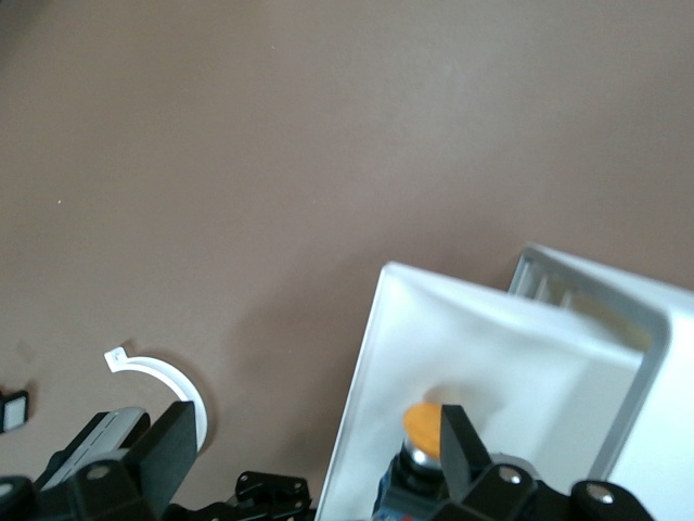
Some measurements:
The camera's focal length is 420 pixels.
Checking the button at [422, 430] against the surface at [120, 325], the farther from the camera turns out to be the surface at [120, 325].
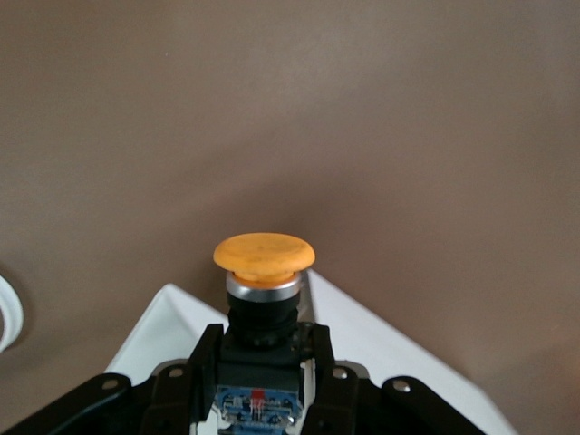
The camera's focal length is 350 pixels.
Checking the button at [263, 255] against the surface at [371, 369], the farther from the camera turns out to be the surface at [371, 369].
